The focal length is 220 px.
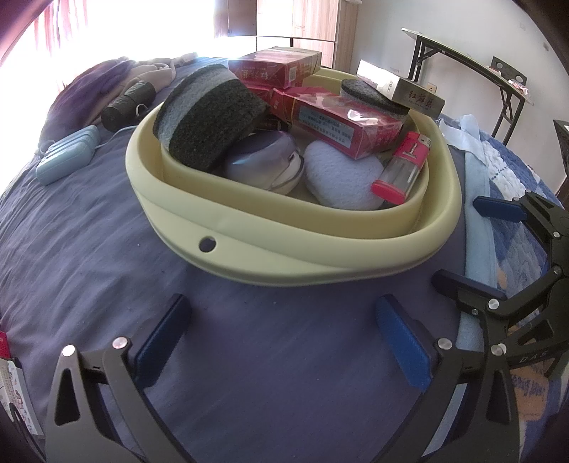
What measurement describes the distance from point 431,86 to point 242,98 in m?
1.812

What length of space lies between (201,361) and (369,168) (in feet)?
0.500

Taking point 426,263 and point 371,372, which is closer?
point 371,372

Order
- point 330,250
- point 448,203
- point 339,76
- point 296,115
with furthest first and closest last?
point 339,76
point 296,115
point 448,203
point 330,250

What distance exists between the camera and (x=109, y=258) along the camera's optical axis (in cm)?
11.4

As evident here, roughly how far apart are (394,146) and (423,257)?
101mm

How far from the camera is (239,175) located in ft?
0.388

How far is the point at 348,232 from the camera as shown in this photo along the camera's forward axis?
0.356 ft

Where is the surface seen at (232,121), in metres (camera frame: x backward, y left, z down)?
(-0.109, 0.028, -0.062)

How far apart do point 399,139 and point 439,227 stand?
101 mm

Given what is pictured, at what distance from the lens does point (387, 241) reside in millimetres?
89

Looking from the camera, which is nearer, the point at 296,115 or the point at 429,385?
the point at 429,385

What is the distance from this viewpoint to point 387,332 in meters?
0.094

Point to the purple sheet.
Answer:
[89, 249]

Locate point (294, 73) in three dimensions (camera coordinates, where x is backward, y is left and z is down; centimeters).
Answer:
(-15.2, -1.0, -13.5)

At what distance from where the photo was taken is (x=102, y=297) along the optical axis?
0.326 ft

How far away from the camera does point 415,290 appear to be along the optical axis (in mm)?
118

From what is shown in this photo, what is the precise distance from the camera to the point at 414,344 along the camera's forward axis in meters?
0.068
